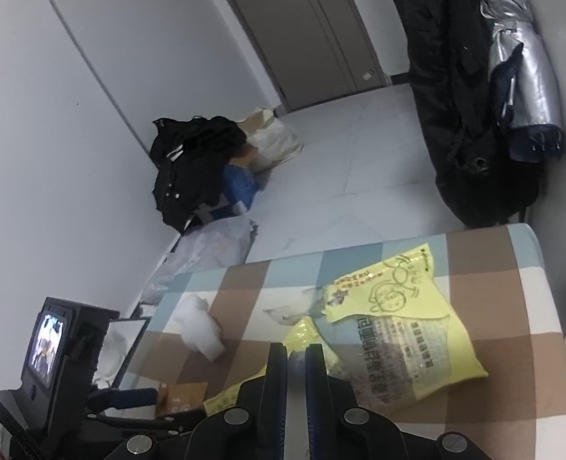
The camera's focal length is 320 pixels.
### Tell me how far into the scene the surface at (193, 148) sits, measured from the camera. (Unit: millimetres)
1211 mm

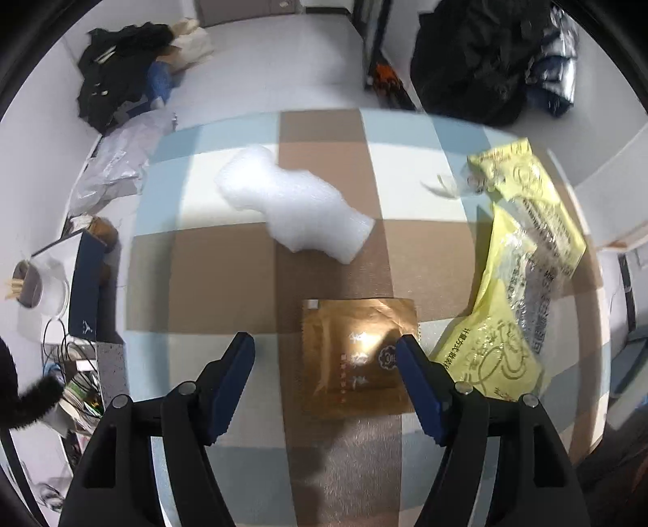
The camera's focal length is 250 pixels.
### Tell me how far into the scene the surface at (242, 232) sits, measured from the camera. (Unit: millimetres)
134 mm

